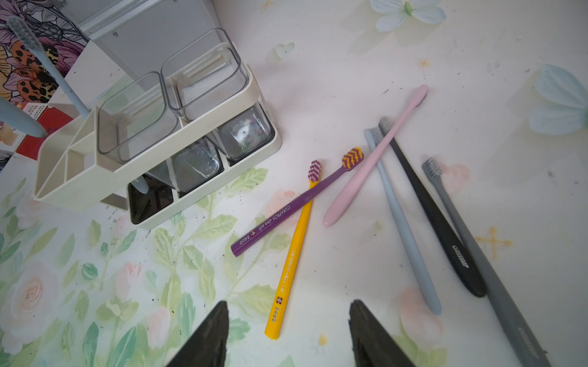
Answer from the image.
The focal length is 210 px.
**Question:** Distance, please: fingertips to the yellow toothbrush at column 280, row 300. (Unit: cm) A rough figure will do. Leave out the unit.
**Answer:** 12

**Question:** What is the projected distance from the fingertips to the purple brush at column 352, row 158 along the approach direction? (Unit: cm) A rough figure will do. Leave out the unit.
**Answer:** 15

**Question:** The purple brush at column 352, row 158 right of the gripper? Yes or no?
**Answer:** yes

**Question:** I need to line up with the grey brush at column 529, row 352. How far sideways? (Unit: cm) A rough figure will do. Leave out the unit. Count right as positive.
**Answer:** 18

**Question:** How far past the fingertips, in the pointing direction, is the grey brush at column 529, row 352? (Unit: cm) A rough figure will do. Leave out the unit.
**Answer:** 3

**Question:** camera image wise should i go up or down to be aiming at the purple brush at column 352, row 158
**Answer:** up

